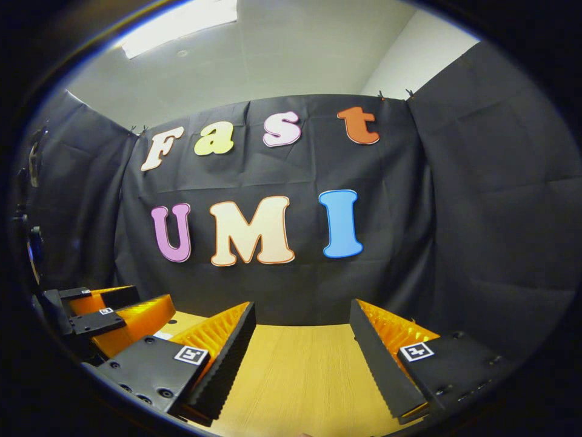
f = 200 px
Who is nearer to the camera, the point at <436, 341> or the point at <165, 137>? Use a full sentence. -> Checking the point at <436, 341> against the point at <165, 137>, the one with less depth is the point at <436, 341>.
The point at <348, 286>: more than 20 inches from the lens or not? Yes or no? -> yes
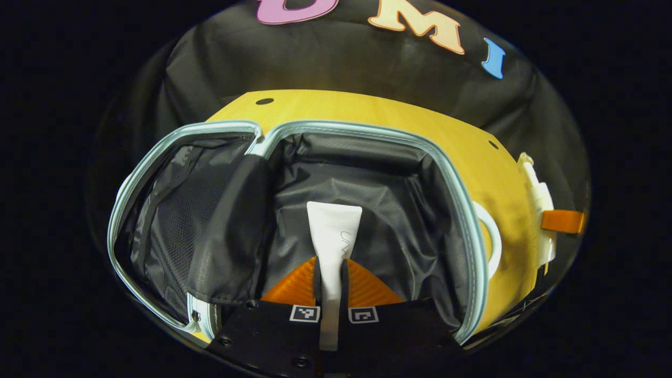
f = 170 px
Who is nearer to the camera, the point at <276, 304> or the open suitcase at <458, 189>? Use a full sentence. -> Checking the point at <276, 304> against the open suitcase at <458, 189>, the one with less depth is the point at <276, 304>.
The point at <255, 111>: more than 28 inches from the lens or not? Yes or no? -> no
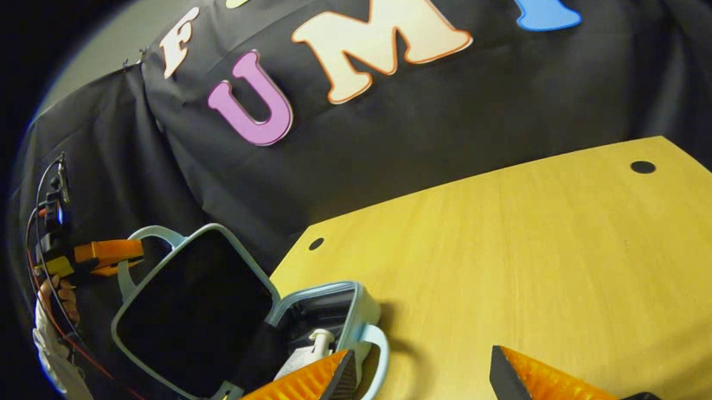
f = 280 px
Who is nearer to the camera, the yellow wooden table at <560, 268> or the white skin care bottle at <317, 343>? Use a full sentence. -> Checking the yellow wooden table at <560, 268> against the white skin care bottle at <317, 343>, the one with less depth is the yellow wooden table.
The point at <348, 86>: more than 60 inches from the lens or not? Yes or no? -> no
